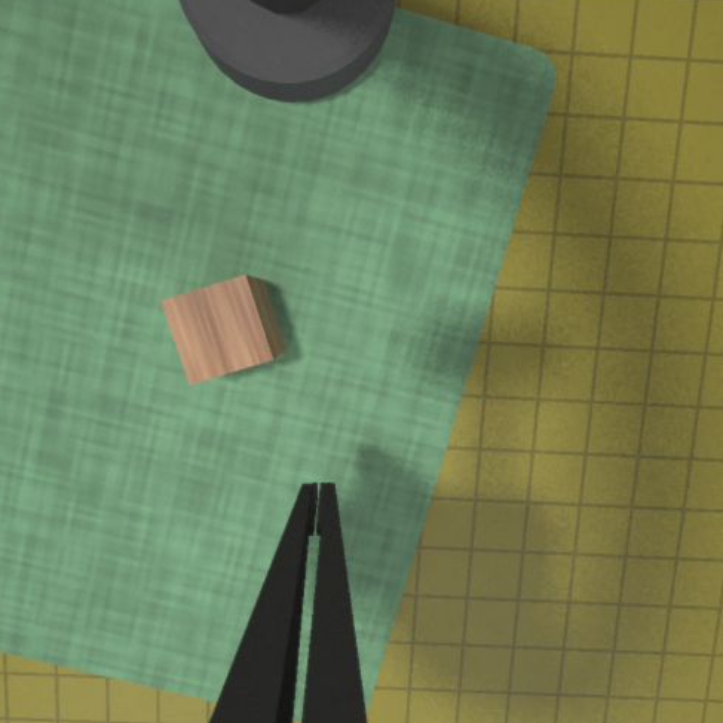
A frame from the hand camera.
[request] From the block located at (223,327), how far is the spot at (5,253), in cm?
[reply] 12
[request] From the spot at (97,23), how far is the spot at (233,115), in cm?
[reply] 7
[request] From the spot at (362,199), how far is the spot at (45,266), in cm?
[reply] 15
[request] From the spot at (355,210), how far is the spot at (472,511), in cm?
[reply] 16
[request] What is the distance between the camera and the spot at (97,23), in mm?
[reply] 186
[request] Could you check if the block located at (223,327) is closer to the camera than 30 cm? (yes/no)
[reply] Yes
